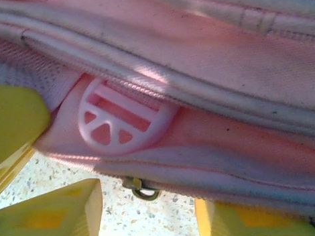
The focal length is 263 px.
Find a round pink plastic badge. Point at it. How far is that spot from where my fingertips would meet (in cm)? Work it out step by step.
Where the fingertips would meet: at (148, 192), depth ~ 9.3 cm
Round pink plastic badge: at (120, 120), depth ~ 8.3 cm
Forward = object depth - fingertip depth = 8.3 - 9.3 = -1.0 cm
Right of the fingertips ~ -0.9 cm
Down from the fingertips ~ -2.7 cm
Distance = sqrt(forward**2 + right**2 + down**2) = sqrt((-1.0)**2 + (-0.9)**2 + (-2.7)**2) = 3.0 cm
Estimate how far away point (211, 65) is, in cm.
7.6
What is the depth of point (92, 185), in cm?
8.4
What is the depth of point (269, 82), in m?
0.070
